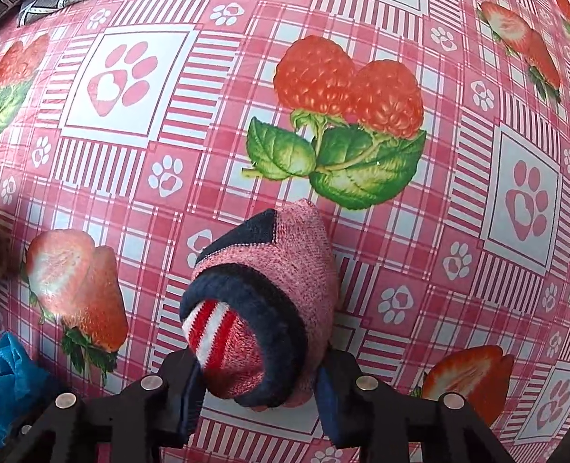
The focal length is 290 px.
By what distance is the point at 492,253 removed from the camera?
0.427 feet

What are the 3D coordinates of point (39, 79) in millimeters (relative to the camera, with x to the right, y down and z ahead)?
(-160, -108, 124)

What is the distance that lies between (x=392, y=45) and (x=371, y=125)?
0.054m

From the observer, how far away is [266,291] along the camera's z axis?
0.080m

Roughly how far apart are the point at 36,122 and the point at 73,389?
17.2cm

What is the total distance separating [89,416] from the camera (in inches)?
2.19

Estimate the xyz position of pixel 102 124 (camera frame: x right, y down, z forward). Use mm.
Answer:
(-95, -59, 126)

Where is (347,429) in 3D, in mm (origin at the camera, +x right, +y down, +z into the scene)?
(18, 51, 62)

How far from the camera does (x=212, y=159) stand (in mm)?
128

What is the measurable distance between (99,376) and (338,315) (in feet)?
0.447

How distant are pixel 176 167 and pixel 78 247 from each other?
7.0 cm

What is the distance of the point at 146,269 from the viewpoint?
0.419 ft

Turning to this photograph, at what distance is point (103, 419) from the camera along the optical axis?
5.6 cm

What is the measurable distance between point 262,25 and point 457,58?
0.113 metres

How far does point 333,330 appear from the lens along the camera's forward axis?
13.0 cm

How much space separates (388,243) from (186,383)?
102 millimetres

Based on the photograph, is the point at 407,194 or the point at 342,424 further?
the point at 407,194

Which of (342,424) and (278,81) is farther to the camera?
(278,81)

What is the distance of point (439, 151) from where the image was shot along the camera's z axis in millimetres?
129

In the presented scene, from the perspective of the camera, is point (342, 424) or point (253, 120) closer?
point (342, 424)

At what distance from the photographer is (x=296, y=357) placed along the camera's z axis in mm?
78
